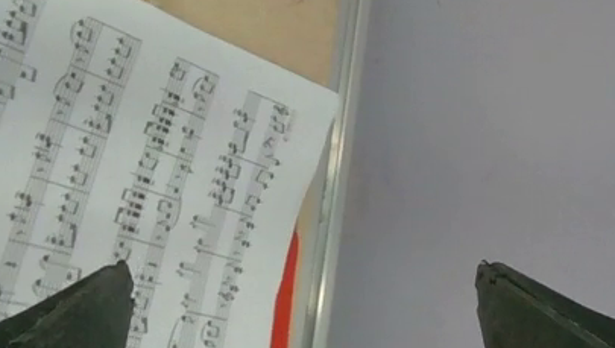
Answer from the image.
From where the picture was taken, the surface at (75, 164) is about 0.265 meters away.
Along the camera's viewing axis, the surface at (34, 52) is 0.253 meters out.
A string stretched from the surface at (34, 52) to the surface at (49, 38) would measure 0.008 meters.
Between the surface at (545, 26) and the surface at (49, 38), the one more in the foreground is the surface at (49, 38).
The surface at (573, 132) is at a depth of 0.316 meters.
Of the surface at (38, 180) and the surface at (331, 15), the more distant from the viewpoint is the surface at (331, 15).
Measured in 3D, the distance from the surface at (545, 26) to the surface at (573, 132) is 0.061 meters.
